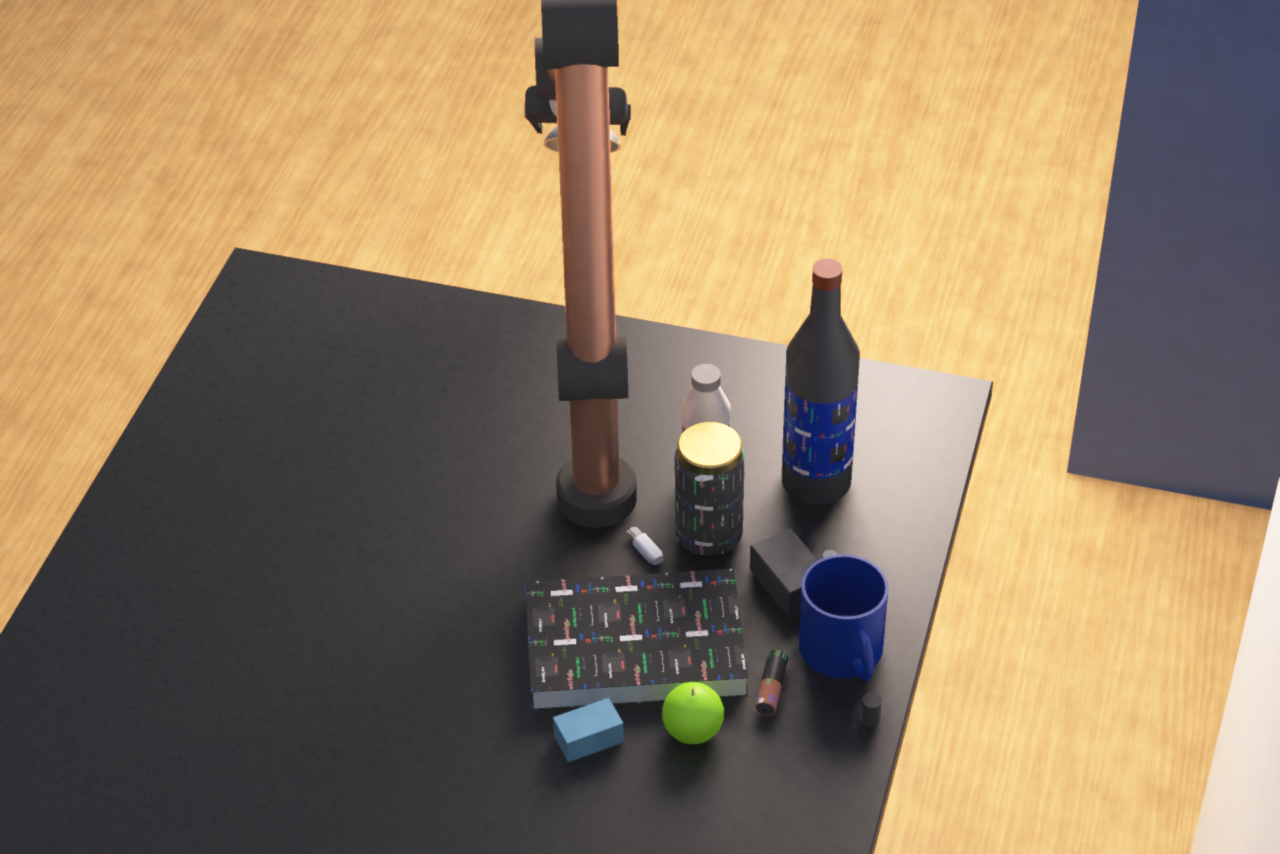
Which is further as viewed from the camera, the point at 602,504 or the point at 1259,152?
the point at 1259,152

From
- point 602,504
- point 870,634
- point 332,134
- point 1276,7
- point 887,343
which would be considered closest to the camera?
point 870,634

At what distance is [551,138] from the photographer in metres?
2.87

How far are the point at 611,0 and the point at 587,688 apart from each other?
66.9cm

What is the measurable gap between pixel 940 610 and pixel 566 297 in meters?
1.34

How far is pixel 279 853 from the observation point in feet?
7.72

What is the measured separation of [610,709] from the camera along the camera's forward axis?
2436mm

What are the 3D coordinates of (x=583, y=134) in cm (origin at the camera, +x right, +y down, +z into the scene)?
(-5.4, -27.9, 237.6)

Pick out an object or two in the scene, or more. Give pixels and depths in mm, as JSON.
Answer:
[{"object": "cap", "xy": [871, 709], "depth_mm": 2434}, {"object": "block", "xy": [588, 729], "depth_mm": 2419}]

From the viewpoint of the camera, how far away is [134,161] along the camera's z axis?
4438 millimetres

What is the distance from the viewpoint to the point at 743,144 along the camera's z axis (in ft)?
14.60

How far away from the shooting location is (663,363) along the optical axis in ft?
9.30

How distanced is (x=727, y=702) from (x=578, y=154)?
56.1cm

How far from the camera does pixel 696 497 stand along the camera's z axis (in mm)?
2555

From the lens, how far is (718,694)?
248.1cm

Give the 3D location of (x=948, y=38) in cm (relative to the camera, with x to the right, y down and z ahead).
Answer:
(57.8, -72.8, 467.3)

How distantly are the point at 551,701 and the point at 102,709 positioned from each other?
1.468 ft

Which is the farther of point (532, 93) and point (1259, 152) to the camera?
point (1259, 152)
